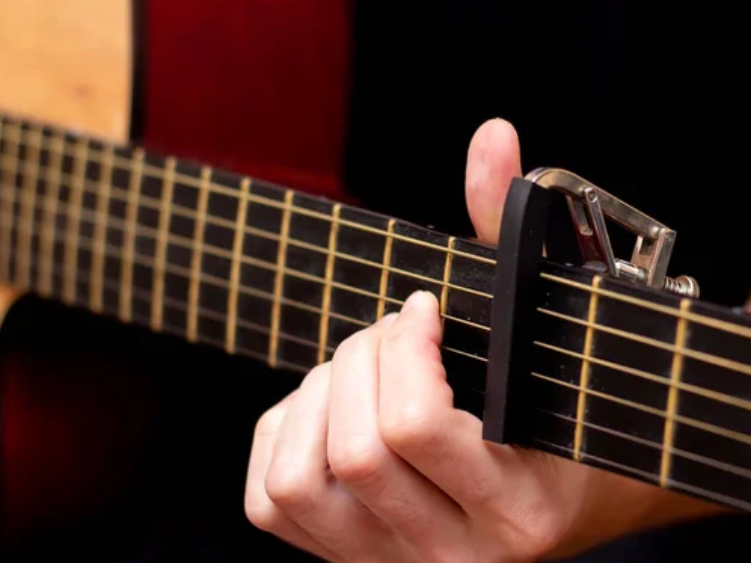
Along its longest axis, the black capo bar measures 6.5 centimetres.
For the black capo bar, the width is 1.1 centimetres.
The estimated depth of the black capo bar from the camera is 39.7 centimetres.
